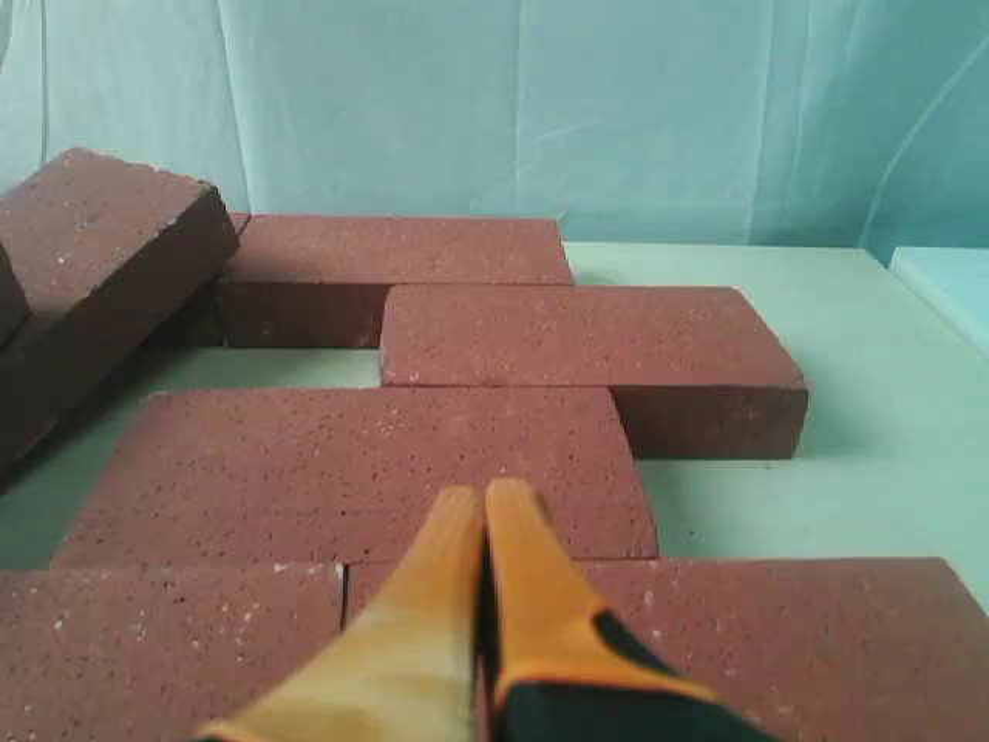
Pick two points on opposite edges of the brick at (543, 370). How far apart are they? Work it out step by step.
Physical size: about 22.7 cm
Edges: (382, 368), (800, 374)
Size in pixels = sqrt((800 - 382)^2 + (374 - 368)^2) = 418 px
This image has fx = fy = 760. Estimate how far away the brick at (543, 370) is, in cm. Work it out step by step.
Depth = focal length * physical size / size in pixels = 760 * 22.7 / 418 = 41.3 cm
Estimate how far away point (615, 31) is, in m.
0.618
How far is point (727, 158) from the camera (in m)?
0.667
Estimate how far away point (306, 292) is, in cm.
49.6
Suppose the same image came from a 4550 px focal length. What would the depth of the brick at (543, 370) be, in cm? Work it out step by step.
Depth = focal length * physical size / size in pixels = 4550 * 22.7 / 418 = 247.1 cm
